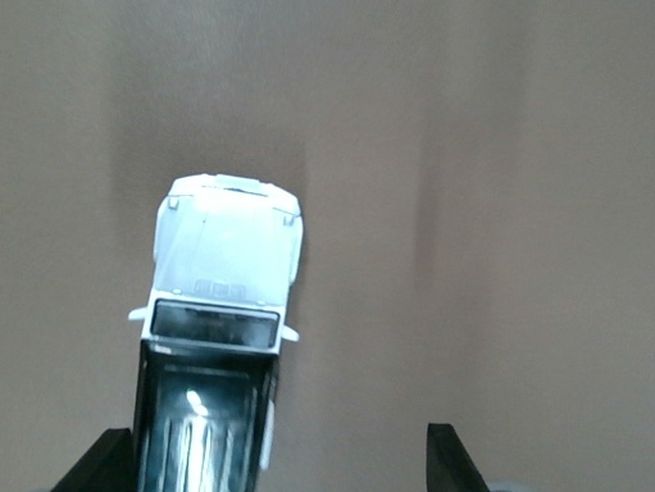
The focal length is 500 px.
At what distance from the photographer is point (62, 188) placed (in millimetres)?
180

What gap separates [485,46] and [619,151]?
69 millimetres

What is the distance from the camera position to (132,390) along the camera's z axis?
198mm

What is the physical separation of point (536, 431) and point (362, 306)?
0.327ft

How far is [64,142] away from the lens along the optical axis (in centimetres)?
17.7

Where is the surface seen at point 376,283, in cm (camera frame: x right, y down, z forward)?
(1.9, 1.5, 20.0)

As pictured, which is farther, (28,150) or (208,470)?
(28,150)

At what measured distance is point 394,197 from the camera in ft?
0.635

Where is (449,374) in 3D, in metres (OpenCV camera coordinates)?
(0.051, 0.055, 0.211)

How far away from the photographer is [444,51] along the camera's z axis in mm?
185

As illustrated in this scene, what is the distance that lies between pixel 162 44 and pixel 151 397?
12.0 cm

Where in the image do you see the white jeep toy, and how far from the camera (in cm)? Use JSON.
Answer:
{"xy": [221, 269], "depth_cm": 15.1}

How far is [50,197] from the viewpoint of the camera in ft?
0.590

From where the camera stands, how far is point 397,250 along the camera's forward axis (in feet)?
0.649

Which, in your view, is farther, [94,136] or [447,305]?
[447,305]

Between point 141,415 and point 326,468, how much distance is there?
103 millimetres

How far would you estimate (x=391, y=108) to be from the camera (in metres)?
0.187

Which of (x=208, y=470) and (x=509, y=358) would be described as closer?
(x=208, y=470)
